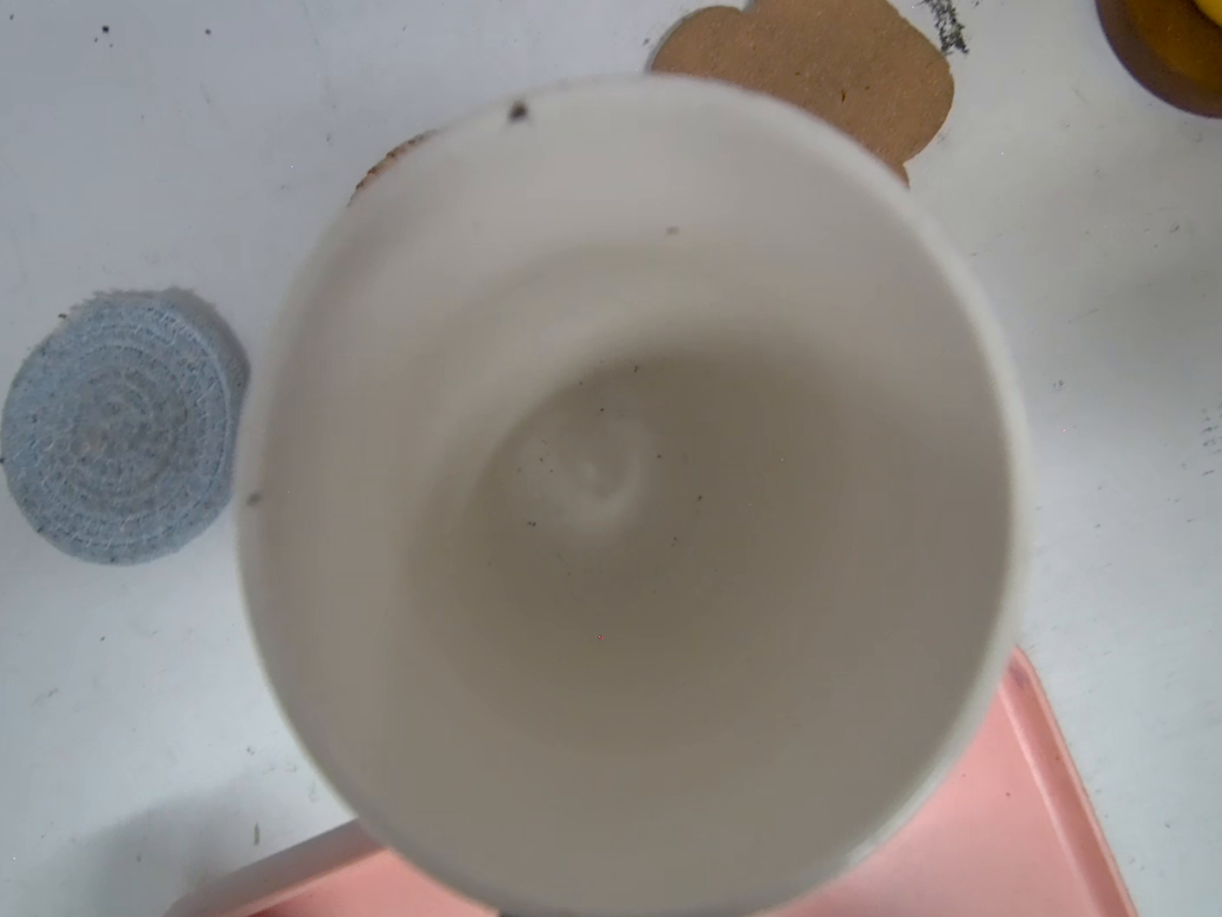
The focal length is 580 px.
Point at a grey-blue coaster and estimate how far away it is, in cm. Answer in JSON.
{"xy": [118, 430], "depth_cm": 24.4}
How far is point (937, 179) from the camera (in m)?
0.24
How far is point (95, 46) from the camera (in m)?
0.26
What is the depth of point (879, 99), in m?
0.23
